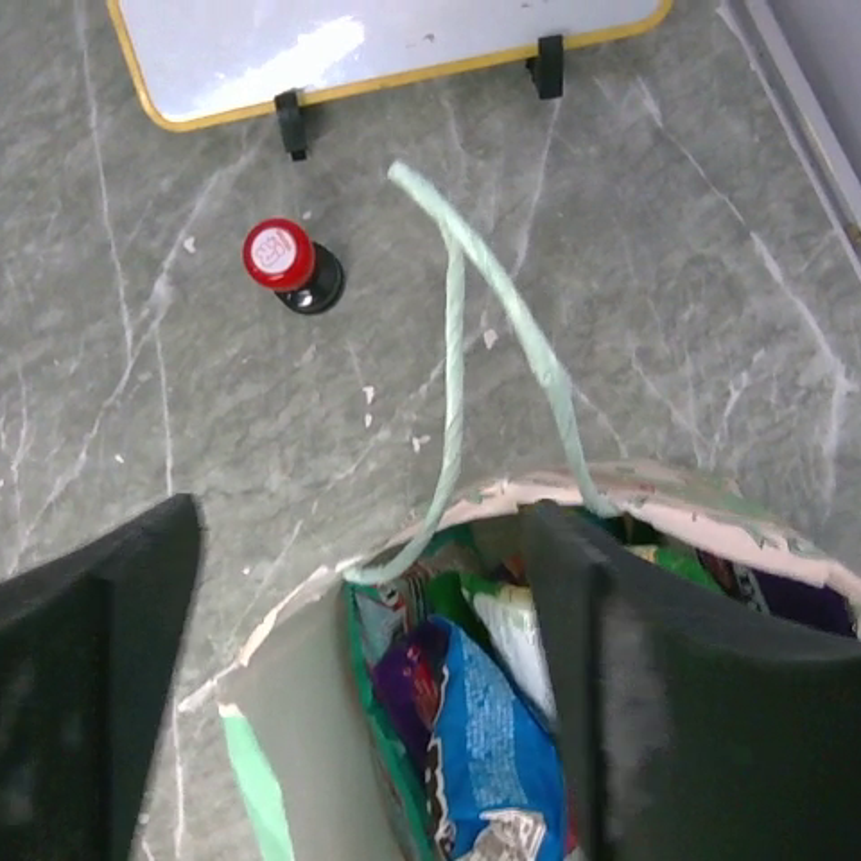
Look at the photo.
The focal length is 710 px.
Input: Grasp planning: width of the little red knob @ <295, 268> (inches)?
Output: I'd estimate 1.3 in.
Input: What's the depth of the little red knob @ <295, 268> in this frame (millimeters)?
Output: Roughly 353 mm.
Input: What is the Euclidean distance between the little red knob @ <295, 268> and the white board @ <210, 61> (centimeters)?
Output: Straight line: 14.1 cm.
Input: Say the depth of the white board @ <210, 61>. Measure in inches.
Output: 15.4 in or so.
